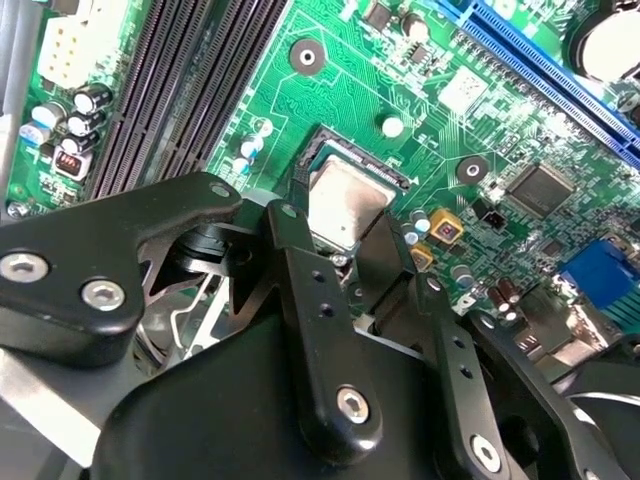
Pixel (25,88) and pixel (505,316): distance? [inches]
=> 8.5 inches
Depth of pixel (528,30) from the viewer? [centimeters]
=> 12.6 centimeters
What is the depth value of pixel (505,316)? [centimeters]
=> 17.8 centimeters
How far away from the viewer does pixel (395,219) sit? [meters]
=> 0.154 meters
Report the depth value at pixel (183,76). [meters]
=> 0.135 meters
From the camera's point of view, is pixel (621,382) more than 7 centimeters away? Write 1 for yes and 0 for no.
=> 1
